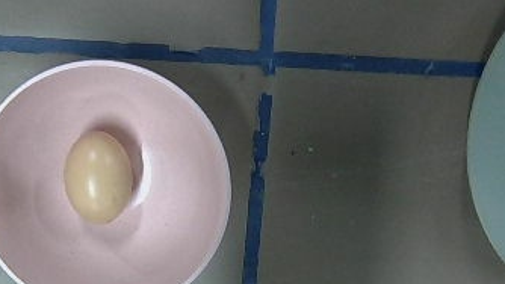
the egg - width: 4.2 centimeters
